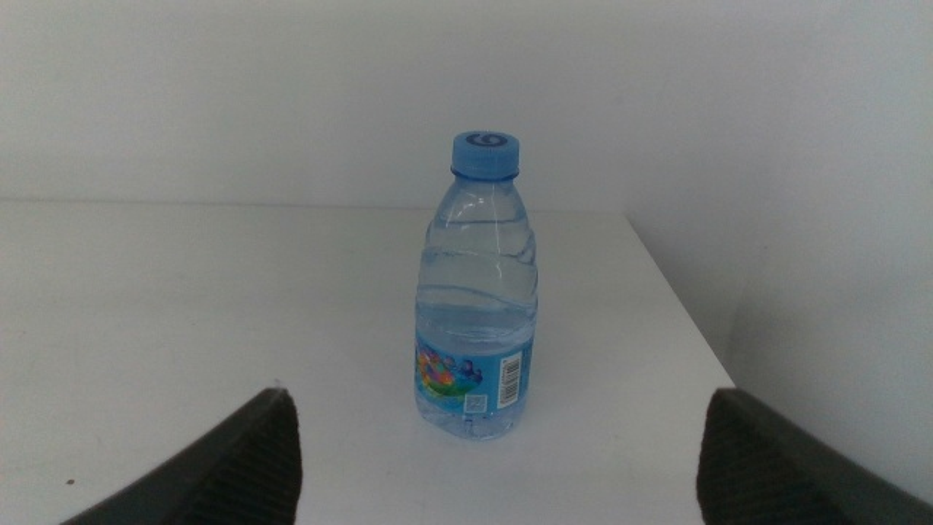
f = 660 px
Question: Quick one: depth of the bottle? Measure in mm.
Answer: 325

